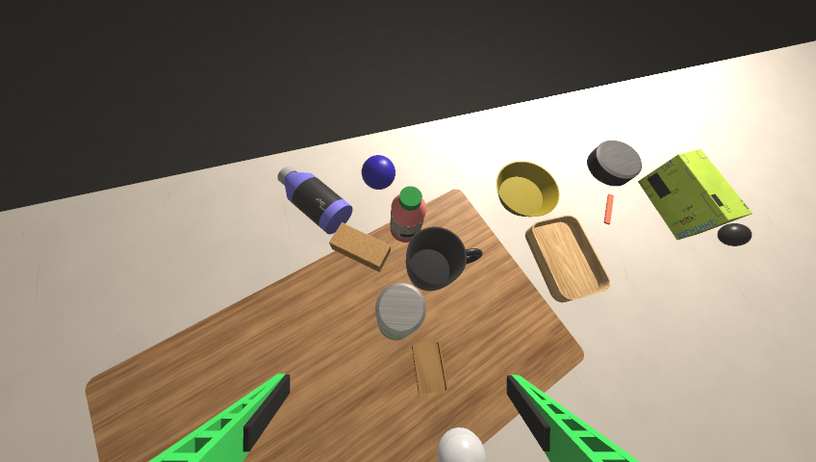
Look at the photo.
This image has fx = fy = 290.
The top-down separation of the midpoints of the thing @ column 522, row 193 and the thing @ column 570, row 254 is 5 inches.
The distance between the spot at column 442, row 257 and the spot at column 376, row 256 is 4 inches.
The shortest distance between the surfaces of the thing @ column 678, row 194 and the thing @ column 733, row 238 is 1 inch.
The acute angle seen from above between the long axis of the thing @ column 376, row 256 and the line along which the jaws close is 25 deg.
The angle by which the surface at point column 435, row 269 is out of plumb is 90 deg.
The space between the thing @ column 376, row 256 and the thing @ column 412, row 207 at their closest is 1 inch.
